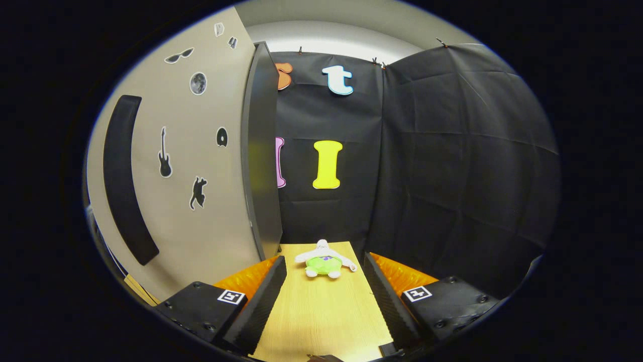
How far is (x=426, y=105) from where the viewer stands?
57.9cm

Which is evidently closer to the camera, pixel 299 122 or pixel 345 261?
pixel 345 261

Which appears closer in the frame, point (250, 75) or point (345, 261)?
point (250, 75)

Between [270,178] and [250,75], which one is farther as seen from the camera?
[270,178]

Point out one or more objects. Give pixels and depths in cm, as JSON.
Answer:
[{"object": "plush toy", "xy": [324, 261], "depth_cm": 53.1}, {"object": "door", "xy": [201, 165], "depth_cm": 18.3}]

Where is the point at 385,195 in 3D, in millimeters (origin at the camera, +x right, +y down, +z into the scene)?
(369, 72, 890)

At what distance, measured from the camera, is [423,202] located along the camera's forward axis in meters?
0.659

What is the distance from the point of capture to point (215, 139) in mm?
216

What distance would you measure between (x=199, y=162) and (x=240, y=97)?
222mm

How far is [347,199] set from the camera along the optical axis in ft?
3.123

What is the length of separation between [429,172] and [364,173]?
1.287 feet

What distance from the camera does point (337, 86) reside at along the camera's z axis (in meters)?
0.781

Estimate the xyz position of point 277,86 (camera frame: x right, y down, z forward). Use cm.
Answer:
(-19.7, -49.4, 56.6)

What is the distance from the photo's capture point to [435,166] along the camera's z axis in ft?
1.936

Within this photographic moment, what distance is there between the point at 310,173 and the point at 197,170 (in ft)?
2.330

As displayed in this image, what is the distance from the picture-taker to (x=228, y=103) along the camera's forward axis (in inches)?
9.40

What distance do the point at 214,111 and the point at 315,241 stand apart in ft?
3.168

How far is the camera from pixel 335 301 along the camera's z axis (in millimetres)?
406
